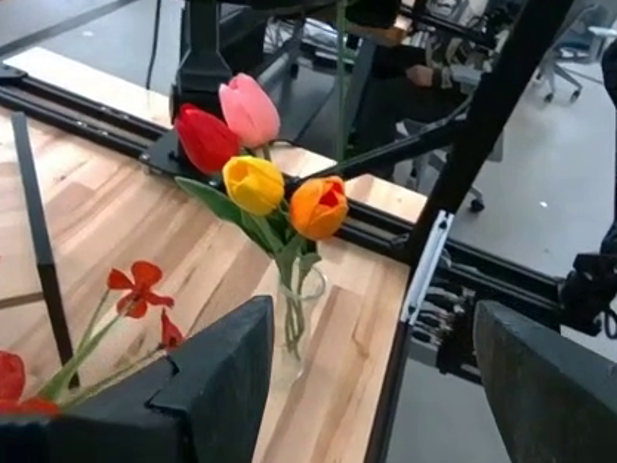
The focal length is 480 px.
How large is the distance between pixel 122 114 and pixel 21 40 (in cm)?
253.0

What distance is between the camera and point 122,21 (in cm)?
322.1

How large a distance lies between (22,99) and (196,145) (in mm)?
620

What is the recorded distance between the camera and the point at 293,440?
18.81 inches

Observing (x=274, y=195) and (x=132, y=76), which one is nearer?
(x=274, y=195)

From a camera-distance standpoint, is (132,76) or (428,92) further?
(132,76)

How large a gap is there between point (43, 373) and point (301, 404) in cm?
25.6

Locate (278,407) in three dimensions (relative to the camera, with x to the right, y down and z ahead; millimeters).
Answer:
(-30, 184, 499)

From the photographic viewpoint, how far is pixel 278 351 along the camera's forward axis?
1.802 ft

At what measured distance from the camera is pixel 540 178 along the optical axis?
2816mm

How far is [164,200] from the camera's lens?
27.15 inches

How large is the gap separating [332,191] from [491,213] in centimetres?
236.9

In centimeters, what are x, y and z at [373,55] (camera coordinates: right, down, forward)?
(22.3, -59.7, 162.2)

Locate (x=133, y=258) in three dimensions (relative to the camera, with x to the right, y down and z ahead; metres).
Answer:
(-0.214, 0.033, 0.602)

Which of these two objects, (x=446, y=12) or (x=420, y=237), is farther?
(x=446, y=12)

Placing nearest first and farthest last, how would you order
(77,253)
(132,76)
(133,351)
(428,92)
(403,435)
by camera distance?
(133,351)
(77,253)
(403,435)
(428,92)
(132,76)

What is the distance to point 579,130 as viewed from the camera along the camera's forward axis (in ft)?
11.313

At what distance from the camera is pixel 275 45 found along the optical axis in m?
2.649

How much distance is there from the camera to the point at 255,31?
2.296 m

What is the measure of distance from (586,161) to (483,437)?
2358 millimetres

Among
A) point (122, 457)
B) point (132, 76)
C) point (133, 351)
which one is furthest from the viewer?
point (132, 76)

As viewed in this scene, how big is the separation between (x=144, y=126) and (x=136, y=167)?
92mm

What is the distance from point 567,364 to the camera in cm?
7.1
